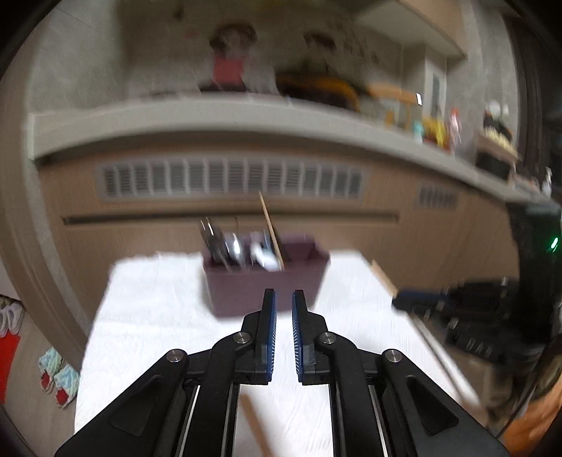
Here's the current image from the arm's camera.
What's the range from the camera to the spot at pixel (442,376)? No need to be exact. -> approx. 222 mm
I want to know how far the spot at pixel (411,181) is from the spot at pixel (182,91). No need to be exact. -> approx. 900 mm
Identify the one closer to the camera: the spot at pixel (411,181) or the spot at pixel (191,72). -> the spot at pixel (411,181)
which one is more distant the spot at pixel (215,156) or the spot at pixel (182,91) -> the spot at pixel (182,91)
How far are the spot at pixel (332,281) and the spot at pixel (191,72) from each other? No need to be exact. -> approx. 926 mm
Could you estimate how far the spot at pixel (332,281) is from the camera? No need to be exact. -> approx. 436 mm
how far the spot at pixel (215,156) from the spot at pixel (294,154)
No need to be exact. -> approx. 148 mm
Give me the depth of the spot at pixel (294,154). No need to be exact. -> approx. 390 mm
